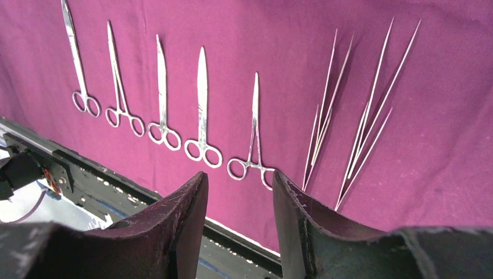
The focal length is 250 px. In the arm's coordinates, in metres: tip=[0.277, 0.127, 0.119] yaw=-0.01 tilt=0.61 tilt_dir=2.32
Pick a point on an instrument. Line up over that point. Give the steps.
Instrument: pixel (200, 143)
Spot straight below the gripper: (289, 120)
Error right in the image ~ -0.104 m
Error up in the image ~ -0.048 m
Image right, in the arm's axes = (cos(yaw), sin(yaw)) = (cos(-0.01), sin(-0.01)) = (1.000, -0.010)
Image up, in the arm's axes = (-sin(yaw), cos(yaw)) = (0.010, 1.000)
Move = error right * image right + error up * image up = -0.104 * (1.000, -0.010) + (-0.048) * (0.010, 1.000) = (-0.104, -0.047) m
Target = tip + move = (0.277, 0.127) + (-0.104, -0.047) = (0.173, 0.080) m
Distance to move = sqrt((-0.104)**2 + (-0.047)**2) = 0.114 m
Already lined up (within 0.02 m)? 0.114 >= 0.02, so no
